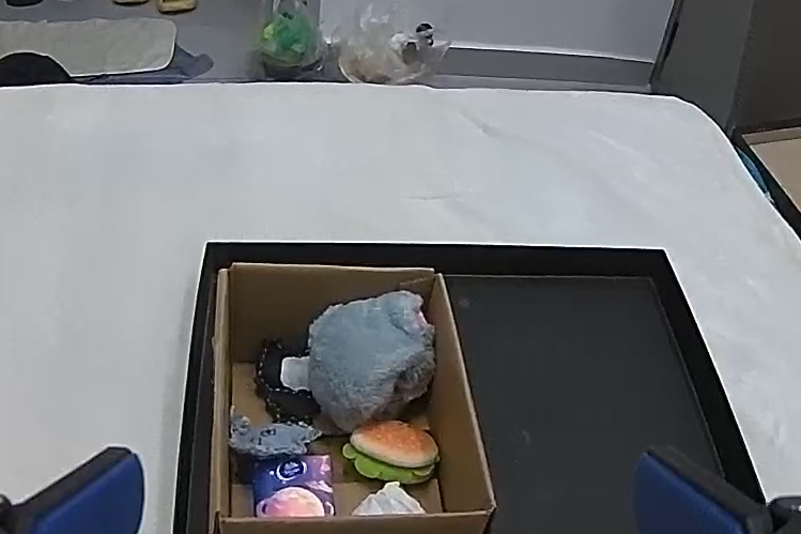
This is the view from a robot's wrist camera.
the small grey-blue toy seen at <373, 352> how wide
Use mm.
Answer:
Probably around 76 mm.
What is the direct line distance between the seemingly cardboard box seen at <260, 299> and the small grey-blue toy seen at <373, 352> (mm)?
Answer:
~85 mm
